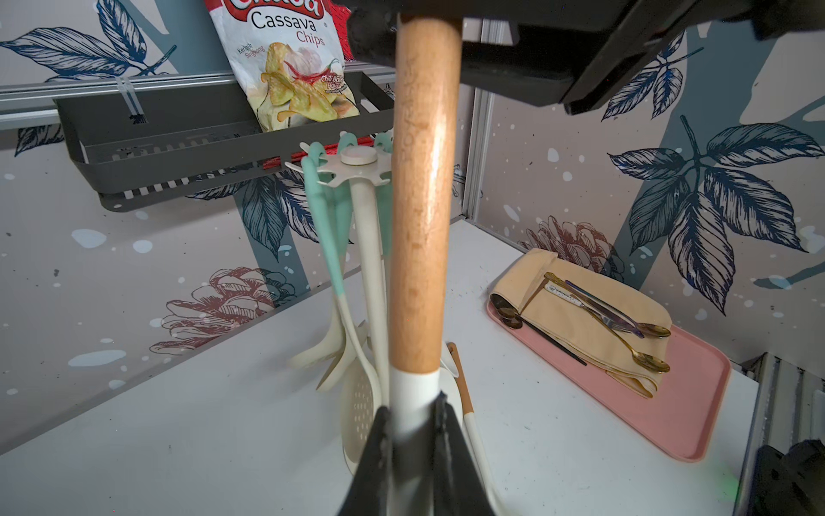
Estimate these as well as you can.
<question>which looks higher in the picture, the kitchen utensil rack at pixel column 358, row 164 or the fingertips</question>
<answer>The kitchen utensil rack at pixel column 358, row 164.</answer>
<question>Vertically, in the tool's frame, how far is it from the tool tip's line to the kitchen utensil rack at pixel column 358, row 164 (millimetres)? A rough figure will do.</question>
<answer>48 mm up.</answer>
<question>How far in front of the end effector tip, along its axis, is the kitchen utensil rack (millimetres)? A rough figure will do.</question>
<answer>Roughly 144 mm.</answer>
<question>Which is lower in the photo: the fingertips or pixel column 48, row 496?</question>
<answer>Pixel column 48, row 496.</answer>
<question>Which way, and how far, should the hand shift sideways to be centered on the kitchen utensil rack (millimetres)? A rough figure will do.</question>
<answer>37 mm to the left.</answer>
